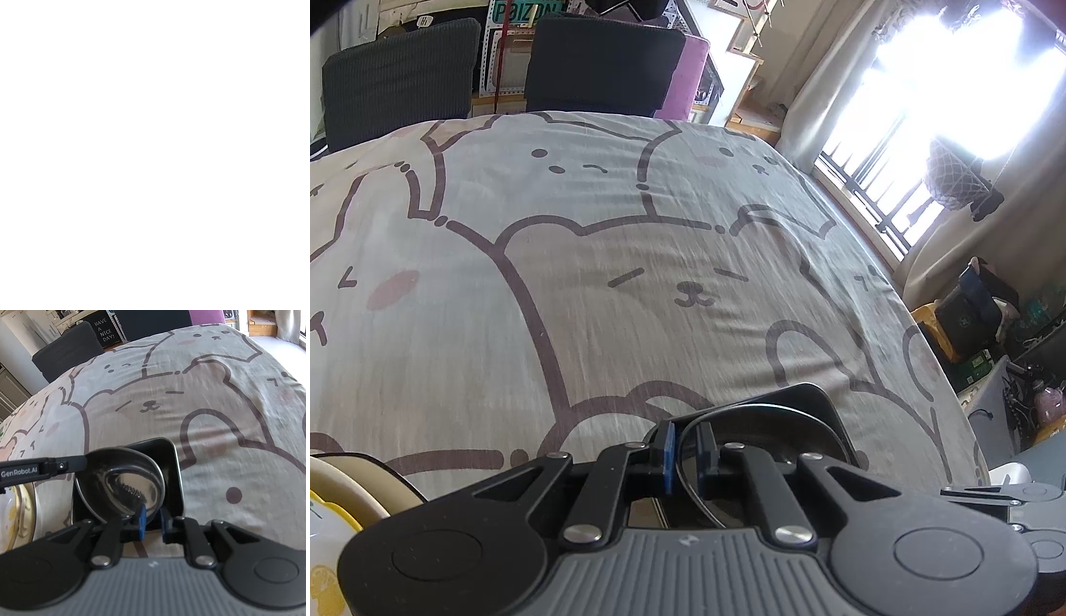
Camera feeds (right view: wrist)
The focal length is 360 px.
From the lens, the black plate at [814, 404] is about 215 mm away.
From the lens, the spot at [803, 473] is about 82 mm away.
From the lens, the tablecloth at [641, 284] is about 295 mm away.
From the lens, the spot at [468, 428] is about 180 mm away.
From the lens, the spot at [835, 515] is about 61 mm away.
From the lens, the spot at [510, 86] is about 1438 mm away.
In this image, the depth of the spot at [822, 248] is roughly 435 mm.
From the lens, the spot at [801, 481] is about 82 mm away.
